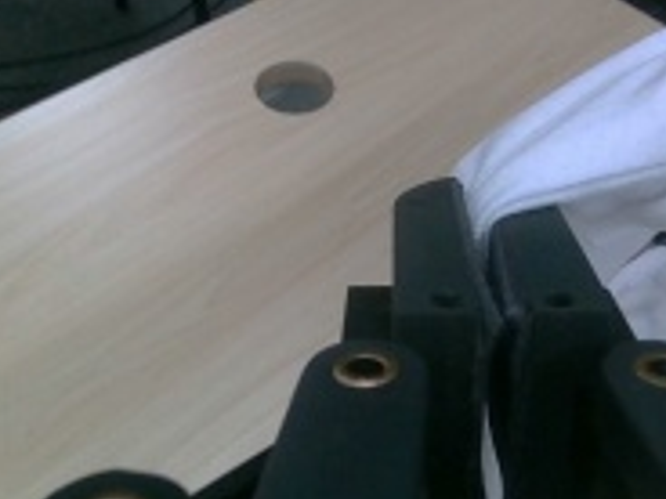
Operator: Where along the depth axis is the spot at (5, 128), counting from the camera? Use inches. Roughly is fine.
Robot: 18
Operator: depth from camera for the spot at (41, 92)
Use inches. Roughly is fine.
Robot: 56
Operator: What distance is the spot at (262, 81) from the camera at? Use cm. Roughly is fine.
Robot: 49
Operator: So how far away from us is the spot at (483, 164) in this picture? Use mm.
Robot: 128
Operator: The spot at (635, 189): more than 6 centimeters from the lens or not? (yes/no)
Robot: yes
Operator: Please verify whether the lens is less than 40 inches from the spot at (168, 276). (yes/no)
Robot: yes
